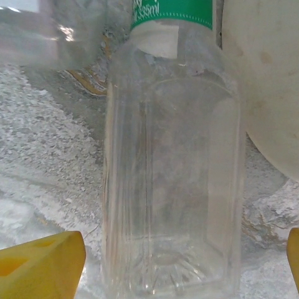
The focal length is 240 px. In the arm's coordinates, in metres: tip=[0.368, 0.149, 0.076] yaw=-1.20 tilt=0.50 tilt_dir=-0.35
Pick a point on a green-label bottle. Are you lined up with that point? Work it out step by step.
Green-label bottle: at (173, 187)
Where the gripper would land: (153, 201)
Offset right in the image ≈ 0.012 m
Offset up in the image ≈ 0.008 m
Image right, in the arm's axes = (cos(yaw), sin(yaw)) = (cos(-1.20), sin(-1.20)) = (0.362, -0.932)
Image up, in the arm's axes = (-sin(yaw), cos(yaw)) = (0.932, 0.362)
Move = offset right * image right + offset up * image up = 0.012 * (0.362, -0.932) + 0.008 * (0.932, 0.362) = (0.012, -0.008) m
Goal = tip + move = (0.368, 0.149) + (0.012, -0.008) = (0.380, 0.141) m
Distance to move = sqrt(0.012^2 + (-0.008)^2) = 0.014 m
Lined up (within 0.02 m)? 0.014 < 0.02, so yes
